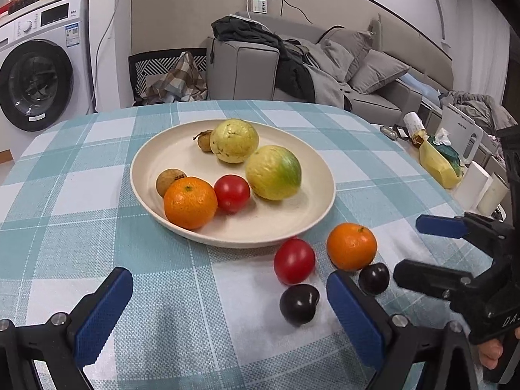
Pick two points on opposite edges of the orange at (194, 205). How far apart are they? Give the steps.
Real size: about 3.9 cm
Edge pixels: (166, 191), (214, 215)
Apparent size = sqrt((214 - 166)^2 + (215 - 191)^2) = 54 px
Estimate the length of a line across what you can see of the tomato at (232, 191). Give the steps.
Real size: about 3.1 cm
Edge pixels: (228, 174), (237, 211)
Apparent size = sqrt((237 - 228)^2 + (211 - 174)^2) = 38 px
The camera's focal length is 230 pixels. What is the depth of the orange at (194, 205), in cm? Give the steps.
Distance from the camera = focal length * real size / apparent size = 230 * 3.9 / 54 = 16.6 cm
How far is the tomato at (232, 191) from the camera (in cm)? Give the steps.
Distance from the camera = focal length * real size / apparent size = 230 * 3.1 / 38 = 18.8 cm
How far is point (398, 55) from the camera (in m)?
1.35
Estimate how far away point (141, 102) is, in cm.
135.3
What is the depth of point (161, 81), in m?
1.31
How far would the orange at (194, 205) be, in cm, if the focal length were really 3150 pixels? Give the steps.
Distance from the camera = focal length * real size / apparent size = 3150 * 3.9 / 54 = 227.5 cm
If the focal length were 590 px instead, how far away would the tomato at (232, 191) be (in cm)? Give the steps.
Distance from the camera = focal length * real size / apparent size = 590 * 3.1 / 38 = 48.1 cm
